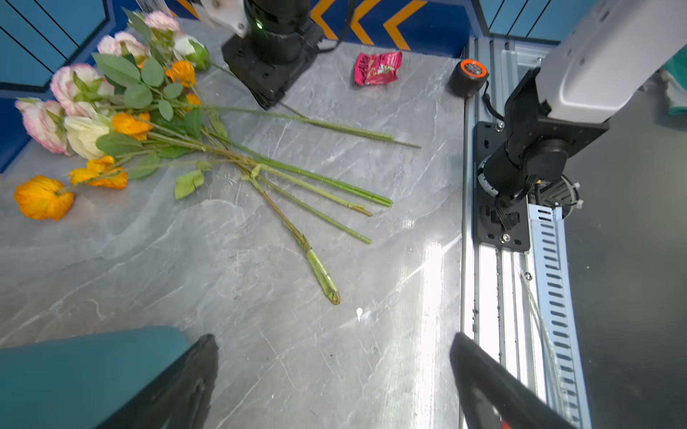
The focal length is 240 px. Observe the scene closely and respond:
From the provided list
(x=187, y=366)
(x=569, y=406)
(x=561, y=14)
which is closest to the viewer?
(x=187, y=366)

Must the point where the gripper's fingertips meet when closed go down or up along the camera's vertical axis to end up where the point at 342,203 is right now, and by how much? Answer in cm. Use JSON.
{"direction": "up", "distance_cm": 6.0}

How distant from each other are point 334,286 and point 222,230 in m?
0.18

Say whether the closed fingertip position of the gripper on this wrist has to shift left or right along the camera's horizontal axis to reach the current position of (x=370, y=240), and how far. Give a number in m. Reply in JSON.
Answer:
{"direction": "right", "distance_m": 0.050}

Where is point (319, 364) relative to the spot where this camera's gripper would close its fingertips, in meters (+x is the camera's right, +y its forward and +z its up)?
(-0.017, 0.185, -0.117)

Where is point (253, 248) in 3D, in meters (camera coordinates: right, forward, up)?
(-0.111, 0.332, -0.049)

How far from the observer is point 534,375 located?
27.4 centimetres

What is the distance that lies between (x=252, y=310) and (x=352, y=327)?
0.412 ft

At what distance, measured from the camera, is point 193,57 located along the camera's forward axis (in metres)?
0.43

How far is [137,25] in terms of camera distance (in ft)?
1.32

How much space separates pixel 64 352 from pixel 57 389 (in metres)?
0.03

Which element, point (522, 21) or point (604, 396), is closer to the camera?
point (604, 396)

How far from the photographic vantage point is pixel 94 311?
0.30 meters

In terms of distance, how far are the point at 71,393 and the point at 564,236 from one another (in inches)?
20.56

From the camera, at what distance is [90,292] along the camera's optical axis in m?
0.31

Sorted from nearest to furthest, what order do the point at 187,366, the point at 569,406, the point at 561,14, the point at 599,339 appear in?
the point at 187,366 → the point at 569,406 → the point at 599,339 → the point at 561,14

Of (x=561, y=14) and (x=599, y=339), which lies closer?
(x=599, y=339)

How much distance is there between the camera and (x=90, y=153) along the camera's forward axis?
37.5cm

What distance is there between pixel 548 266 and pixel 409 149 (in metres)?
0.24

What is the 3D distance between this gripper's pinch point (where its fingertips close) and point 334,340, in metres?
0.22

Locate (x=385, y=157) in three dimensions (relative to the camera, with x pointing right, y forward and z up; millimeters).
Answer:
(82, 385, 78)

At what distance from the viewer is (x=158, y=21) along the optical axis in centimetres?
42.9

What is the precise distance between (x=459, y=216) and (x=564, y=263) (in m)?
0.14

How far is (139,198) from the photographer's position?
363 mm

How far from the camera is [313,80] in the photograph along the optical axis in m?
0.45

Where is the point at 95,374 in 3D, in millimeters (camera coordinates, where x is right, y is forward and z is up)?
(-168, 169, -108)

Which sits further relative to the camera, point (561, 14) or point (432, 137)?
point (561, 14)
